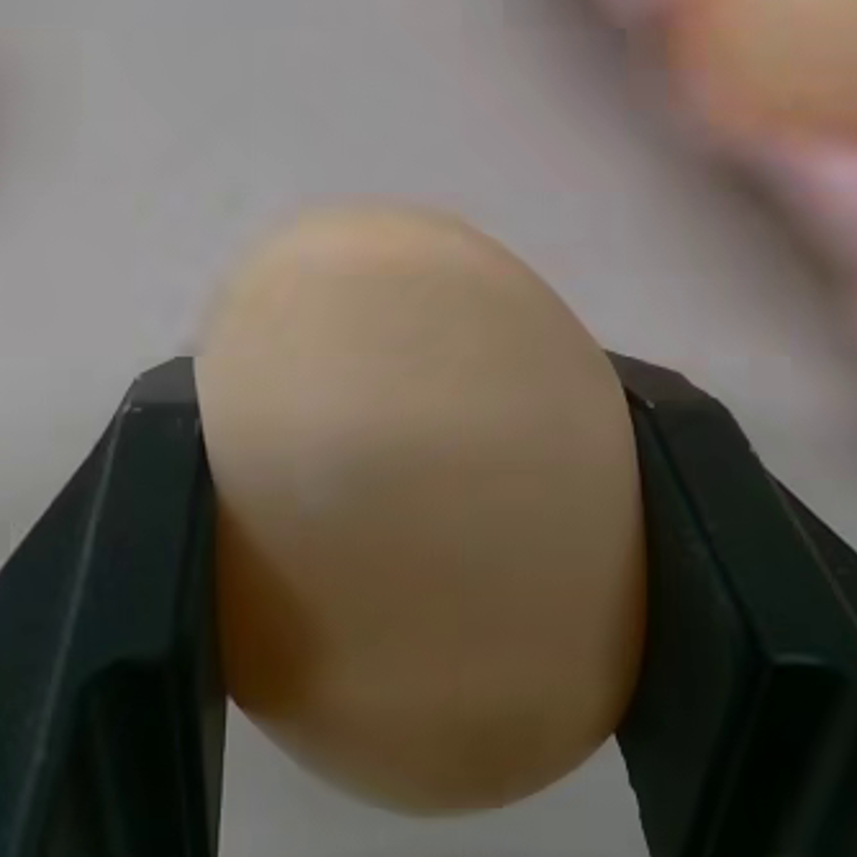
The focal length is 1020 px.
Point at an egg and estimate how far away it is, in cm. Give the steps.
Position in the image: (414, 416)
Endpoints: (397, 206), (452, 812)
Span in the image = √((452 − 397)² + (812 − 206)²) = 608 px
True span ≈ 4.5 cm
Depth = focal length × true span ÷ span in the image = 1020 × 4.5 ÷ 608 = 7.5 cm
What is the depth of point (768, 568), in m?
0.065
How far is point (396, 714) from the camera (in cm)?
7.2
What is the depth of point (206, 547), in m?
0.069
